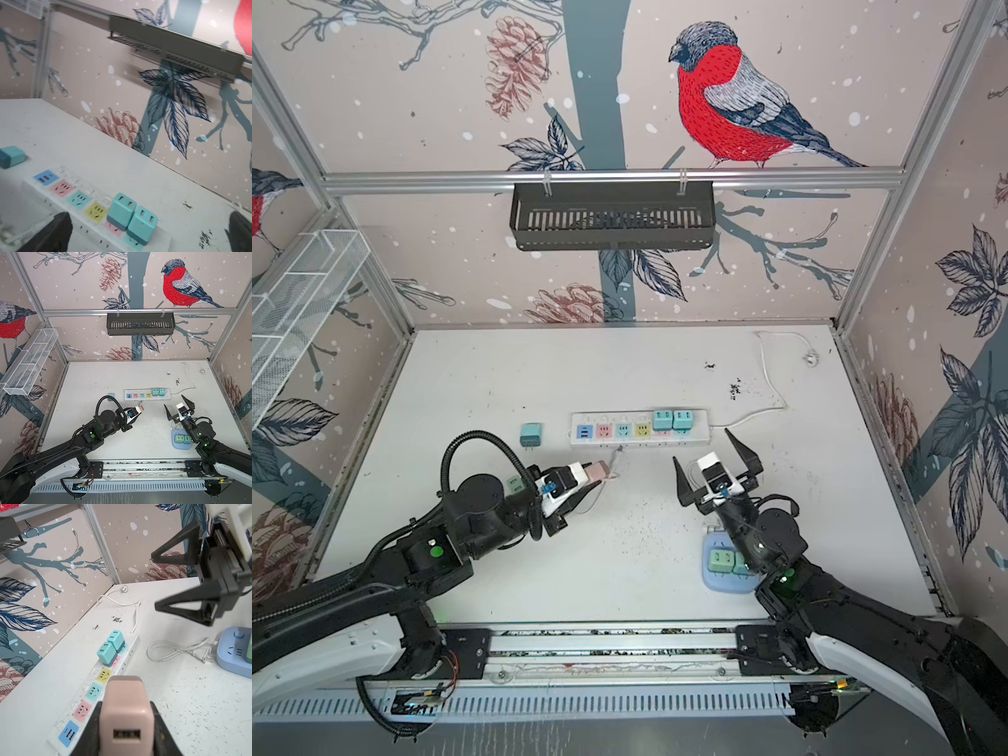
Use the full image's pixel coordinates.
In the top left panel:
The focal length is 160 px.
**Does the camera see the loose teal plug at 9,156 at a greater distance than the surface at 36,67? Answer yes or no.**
no

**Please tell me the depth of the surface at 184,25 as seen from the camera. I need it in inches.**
21.3 inches

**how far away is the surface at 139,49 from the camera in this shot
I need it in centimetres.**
63.2 centimetres

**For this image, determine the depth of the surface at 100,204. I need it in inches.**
12.7 inches

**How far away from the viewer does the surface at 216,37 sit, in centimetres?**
49.7 centimetres

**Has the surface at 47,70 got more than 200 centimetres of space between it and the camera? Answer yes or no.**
no

